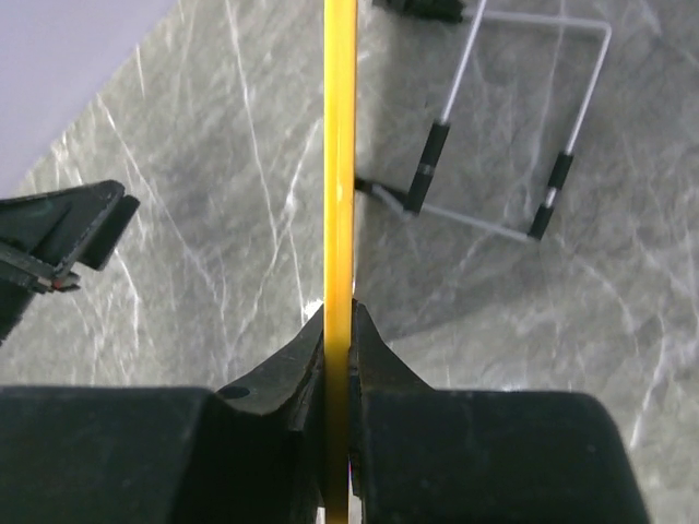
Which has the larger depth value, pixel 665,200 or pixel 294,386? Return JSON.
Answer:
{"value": "pixel 665,200"}
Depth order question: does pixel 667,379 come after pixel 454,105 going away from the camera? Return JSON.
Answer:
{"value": false}
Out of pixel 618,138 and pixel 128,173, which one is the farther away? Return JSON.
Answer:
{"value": "pixel 128,173"}
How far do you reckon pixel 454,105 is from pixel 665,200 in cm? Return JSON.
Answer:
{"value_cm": 16}
